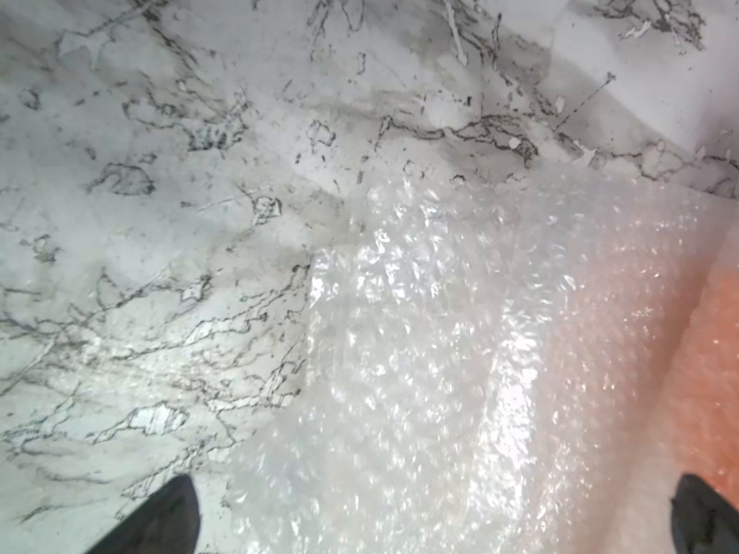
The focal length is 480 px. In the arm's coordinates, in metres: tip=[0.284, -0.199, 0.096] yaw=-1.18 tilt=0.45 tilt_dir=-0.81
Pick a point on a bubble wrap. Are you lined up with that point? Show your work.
Bubble wrap: pixel (449, 494)
Spot straight below the gripper: (323, 307)
Offset right in the image ≈ 0.050 m
Offset up in the image ≈ -0.096 m
Image right, in the arm's axes = (cos(yaw), sin(yaw)) = (cos(-1.18), sin(-1.18)) = (0.381, -0.925)
Image up, in the arm's axes = (-sin(yaw), cos(yaw)) = (0.925, 0.381)
Move = offset right * image right + offset up * image up = 0.050 * (0.381, -0.925) + (-0.096) * (0.925, 0.381) = (-0.070, -0.083) m
Target = tip + move = (0.284, -0.199) + (-0.070, -0.083) = (0.214, -0.282) m
Distance to move = sqrt((-0.070)^2 + (-0.083)^2) = 0.109 m
Lined up (within 0.02 m)? 0.109 >= 0.02, so no
